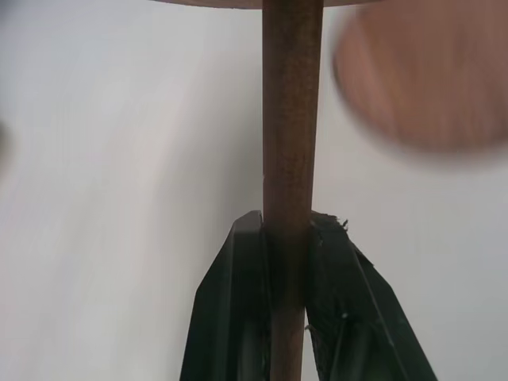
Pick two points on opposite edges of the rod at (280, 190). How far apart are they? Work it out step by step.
Actual span ~ 1.2 cm
Endpoints: (263, 190), (311, 190)
Span in pixels = 311 - 263 = 48 px
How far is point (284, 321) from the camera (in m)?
0.086
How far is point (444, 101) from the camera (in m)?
0.185
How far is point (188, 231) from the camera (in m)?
0.211
